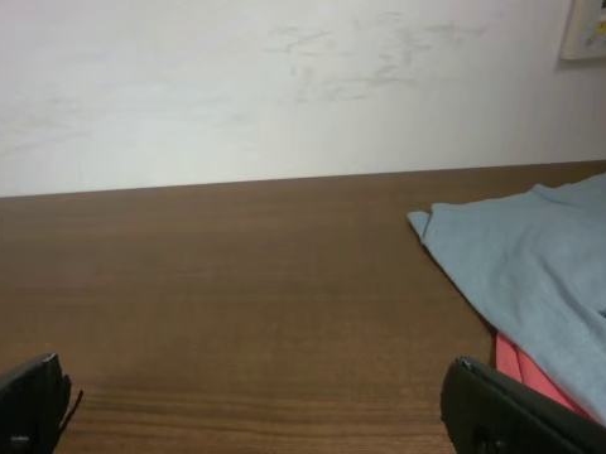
### Going by the picture, should the blue cloth near (548, 252) be shifted right or left to make it less off-centre?
left

### Pulling the blue cloth near (548, 252) to centre it in the picture: is the leading edge its left or right side?
left

